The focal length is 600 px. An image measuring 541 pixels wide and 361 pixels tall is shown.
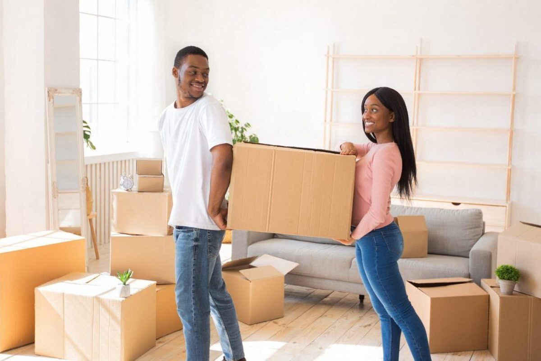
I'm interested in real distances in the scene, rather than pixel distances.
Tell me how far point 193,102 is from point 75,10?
2489 millimetres

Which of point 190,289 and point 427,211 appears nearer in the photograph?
point 190,289

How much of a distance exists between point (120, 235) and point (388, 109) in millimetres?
1798

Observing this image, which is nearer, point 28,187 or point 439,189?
point 28,187

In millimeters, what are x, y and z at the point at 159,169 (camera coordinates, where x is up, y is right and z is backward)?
(63, -638, -3473)

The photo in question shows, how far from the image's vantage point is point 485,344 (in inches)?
130

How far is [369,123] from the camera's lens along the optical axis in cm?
231

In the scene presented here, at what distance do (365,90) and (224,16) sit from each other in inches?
73.1

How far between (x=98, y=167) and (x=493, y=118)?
385 centimetres

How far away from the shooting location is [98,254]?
5219 mm

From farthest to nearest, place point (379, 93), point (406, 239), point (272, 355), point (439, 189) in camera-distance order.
point (439, 189), point (406, 239), point (272, 355), point (379, 93)

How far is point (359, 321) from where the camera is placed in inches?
148

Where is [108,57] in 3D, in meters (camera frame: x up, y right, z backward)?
(1.25, -1.65, -6.16)

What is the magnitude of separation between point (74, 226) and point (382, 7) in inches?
149

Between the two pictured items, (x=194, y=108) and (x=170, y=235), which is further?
(x=170, y=235)

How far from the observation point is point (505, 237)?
311 centimetres

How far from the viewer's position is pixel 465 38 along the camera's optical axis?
19.6ft

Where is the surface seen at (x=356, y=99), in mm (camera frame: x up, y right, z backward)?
(862, 915, -6406)

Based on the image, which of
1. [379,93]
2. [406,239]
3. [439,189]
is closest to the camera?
[379,93]

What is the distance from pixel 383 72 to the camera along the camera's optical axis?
6.28 meters

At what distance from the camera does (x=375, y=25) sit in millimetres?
6258

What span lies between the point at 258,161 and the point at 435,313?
1538 mm

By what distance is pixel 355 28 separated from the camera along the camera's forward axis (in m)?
6.34
